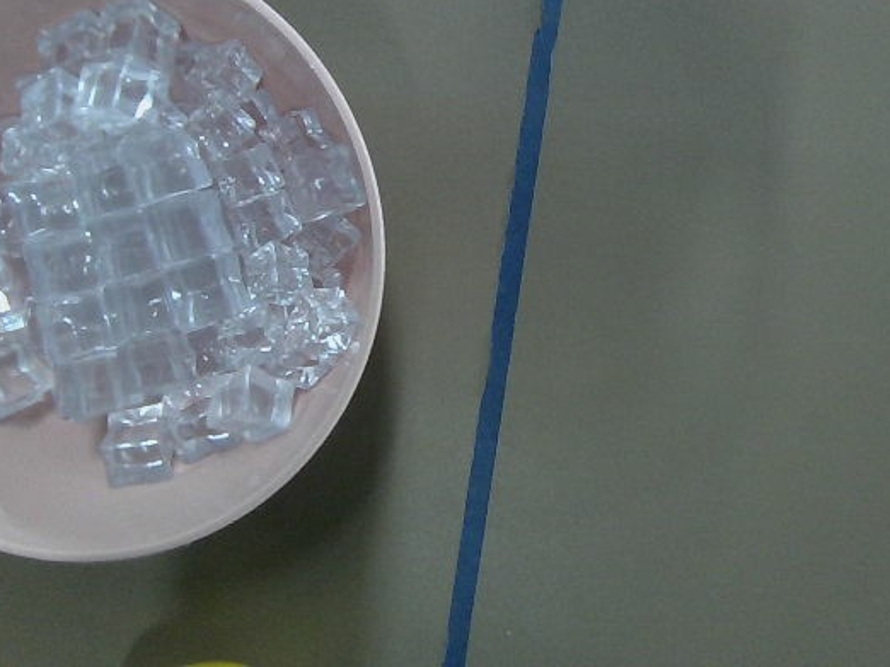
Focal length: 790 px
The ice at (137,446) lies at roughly thirty centimetres from the camera.
